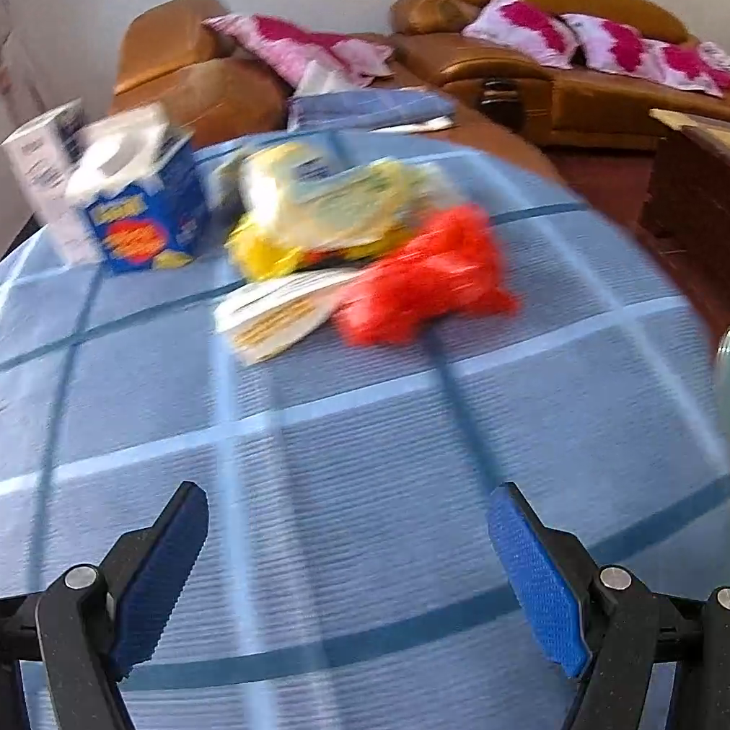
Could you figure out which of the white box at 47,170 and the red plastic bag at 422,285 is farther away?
the white box
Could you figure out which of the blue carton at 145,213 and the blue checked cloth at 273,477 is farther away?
the blue carton
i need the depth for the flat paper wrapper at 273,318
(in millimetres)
220 mm
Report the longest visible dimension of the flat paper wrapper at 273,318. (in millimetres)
75 mm
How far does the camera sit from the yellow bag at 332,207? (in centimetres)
22.1 cm
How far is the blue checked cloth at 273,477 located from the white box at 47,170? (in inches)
10.6 in
